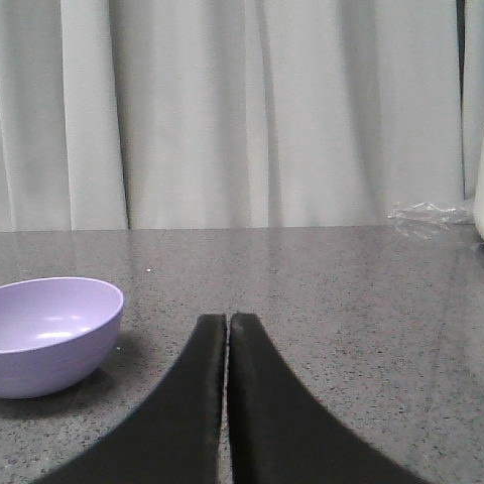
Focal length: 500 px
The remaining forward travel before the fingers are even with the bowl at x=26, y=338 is 25.9 centimetres.
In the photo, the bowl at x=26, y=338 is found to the left of the gripper.
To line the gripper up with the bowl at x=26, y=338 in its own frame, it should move 16.5 centimetres left and 16.7 centimetres down.
